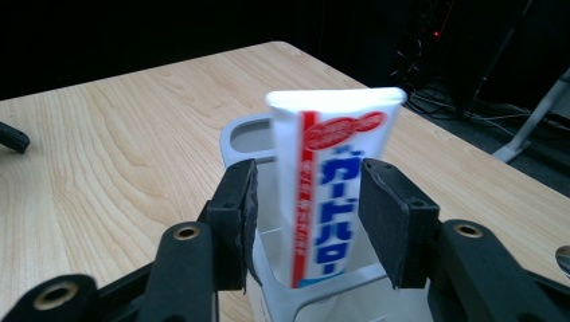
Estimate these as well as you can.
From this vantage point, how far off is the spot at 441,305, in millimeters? 65 millimeters.
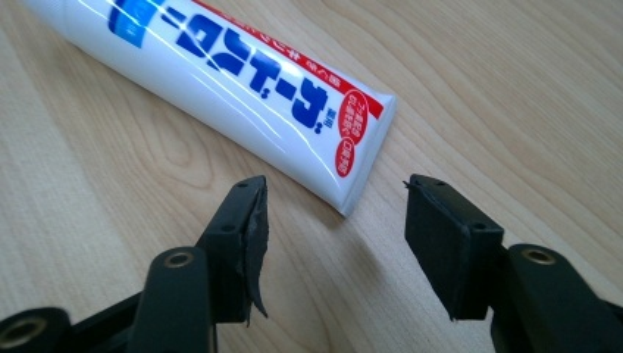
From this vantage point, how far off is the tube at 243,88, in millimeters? 119 millimeters.
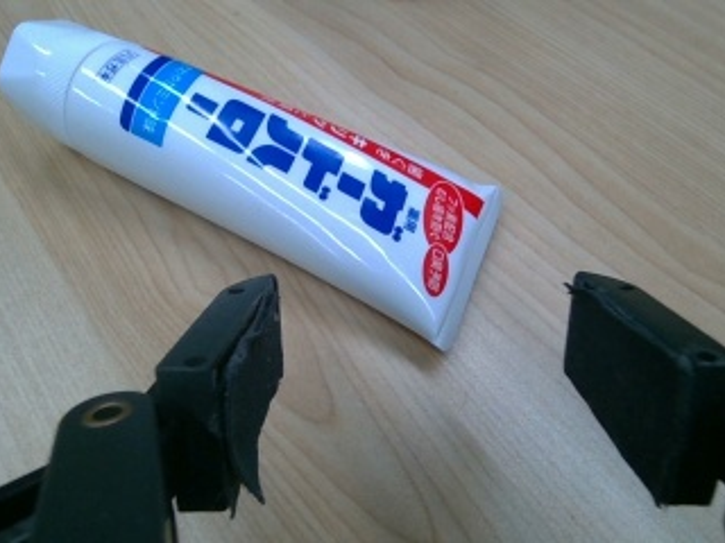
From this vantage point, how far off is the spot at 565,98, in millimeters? 205 millimeters.
